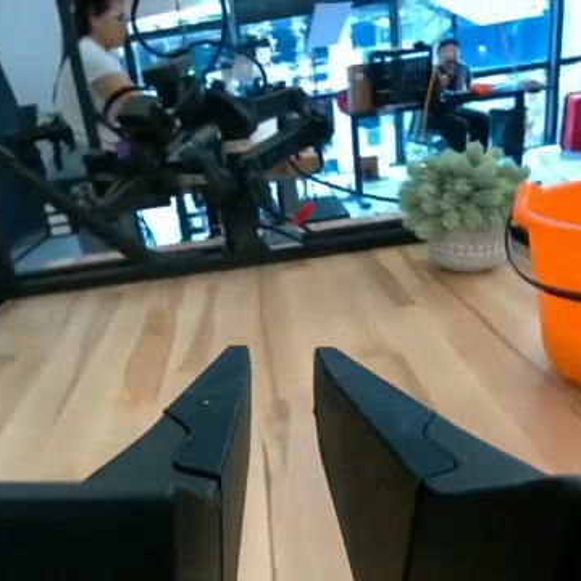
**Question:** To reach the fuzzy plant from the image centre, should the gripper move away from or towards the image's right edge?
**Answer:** Towards.

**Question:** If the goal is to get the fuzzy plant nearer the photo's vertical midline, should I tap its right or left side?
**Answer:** Right.

